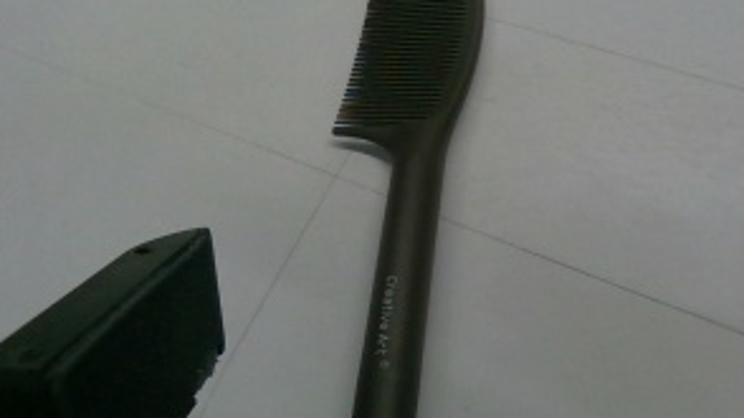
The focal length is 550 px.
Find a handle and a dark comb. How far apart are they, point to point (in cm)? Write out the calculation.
Handle: at (390, 363), depth: about 16.4 cm
Dark comb: at (416, 54), depth: about 22.6 cm
Difference in the image plane: about 11.1 cm
Depth difference = 22.6 - 16.4 = 6.2 cm
Distance = sqrt(difference in the image plane^2 + depth difference^2) = sqrt(11.1^2 + 6.2^2) = 12.7 cm
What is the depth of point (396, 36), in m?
0.233
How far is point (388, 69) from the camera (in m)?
0.225
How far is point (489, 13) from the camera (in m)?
0.238
